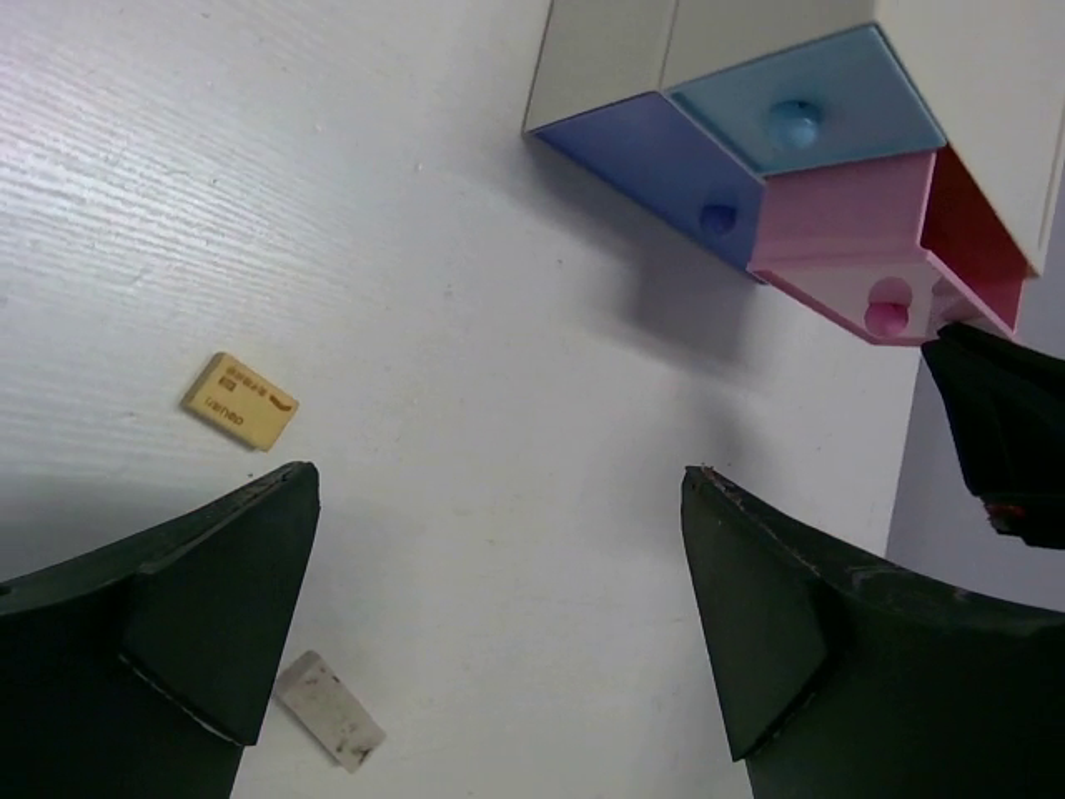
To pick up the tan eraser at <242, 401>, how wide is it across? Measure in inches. 0.9 in.
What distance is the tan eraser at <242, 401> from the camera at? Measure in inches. 9.0 in.
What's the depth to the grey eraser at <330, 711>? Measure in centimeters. 26.3 cm.
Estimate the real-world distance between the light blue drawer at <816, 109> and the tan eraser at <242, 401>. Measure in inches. 9.1 in.
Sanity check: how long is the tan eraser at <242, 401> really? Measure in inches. 1.3 in.
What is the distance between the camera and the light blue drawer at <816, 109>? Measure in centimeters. 23.6 cm.
